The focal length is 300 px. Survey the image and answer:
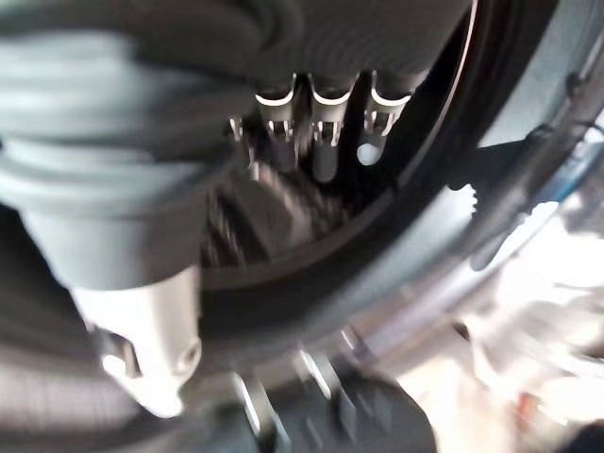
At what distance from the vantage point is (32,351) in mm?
115

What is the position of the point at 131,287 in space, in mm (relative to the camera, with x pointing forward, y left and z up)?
(67, 35, -10)

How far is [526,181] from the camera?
146 millimetres

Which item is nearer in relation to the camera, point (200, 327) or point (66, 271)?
point (66, 271)

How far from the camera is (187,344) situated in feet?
0.277

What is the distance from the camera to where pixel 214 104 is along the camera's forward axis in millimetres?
55

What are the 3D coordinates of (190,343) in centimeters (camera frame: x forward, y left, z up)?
(8.5, 2.8, -2.9)

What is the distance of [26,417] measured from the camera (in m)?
0.128

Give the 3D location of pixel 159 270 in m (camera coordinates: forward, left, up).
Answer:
(0.068, 0.029, -0.007)

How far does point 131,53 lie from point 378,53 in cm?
5.0

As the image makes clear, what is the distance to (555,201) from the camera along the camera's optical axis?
0.150 meters

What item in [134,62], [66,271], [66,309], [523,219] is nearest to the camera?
[134,62]

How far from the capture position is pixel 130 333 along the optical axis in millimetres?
74

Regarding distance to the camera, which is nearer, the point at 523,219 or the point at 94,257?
the point at 94,257

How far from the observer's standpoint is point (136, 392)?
0.088 m

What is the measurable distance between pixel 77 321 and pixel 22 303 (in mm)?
20

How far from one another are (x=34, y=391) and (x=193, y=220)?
0.121 meters

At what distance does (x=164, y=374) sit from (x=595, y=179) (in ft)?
0.711

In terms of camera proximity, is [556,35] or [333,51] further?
[556,35]

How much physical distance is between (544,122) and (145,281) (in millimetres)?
174

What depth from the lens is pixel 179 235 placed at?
0.067 metres

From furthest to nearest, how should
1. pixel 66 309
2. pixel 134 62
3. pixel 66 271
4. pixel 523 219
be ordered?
pixel 523 219 > pixel 66 309 > pixel 66 271 > pixel 134 62
